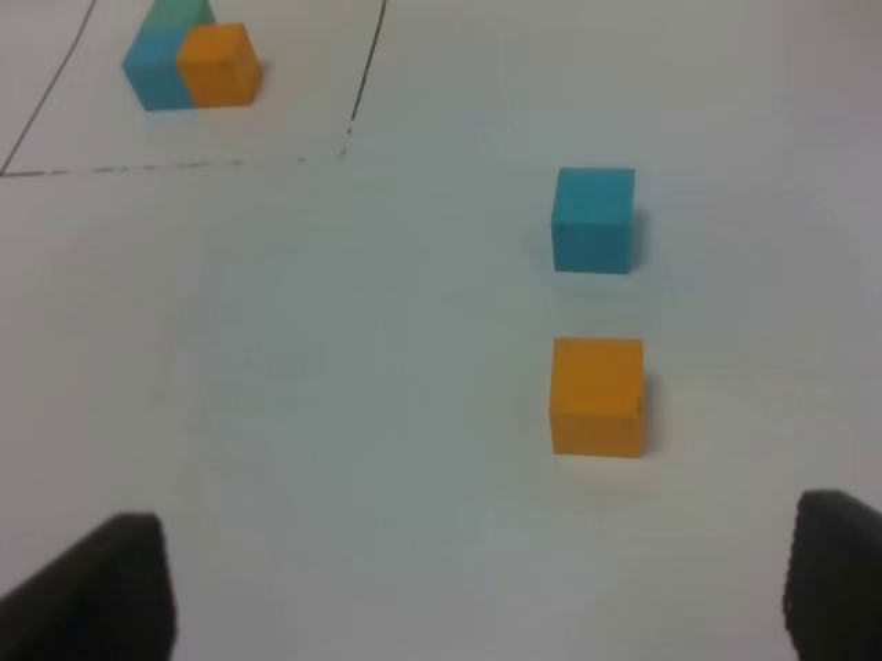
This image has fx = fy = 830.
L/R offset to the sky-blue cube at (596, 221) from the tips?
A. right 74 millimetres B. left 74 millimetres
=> A
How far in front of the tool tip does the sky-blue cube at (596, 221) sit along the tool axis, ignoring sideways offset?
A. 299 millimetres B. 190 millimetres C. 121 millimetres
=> A
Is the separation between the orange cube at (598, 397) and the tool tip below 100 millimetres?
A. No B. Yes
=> A
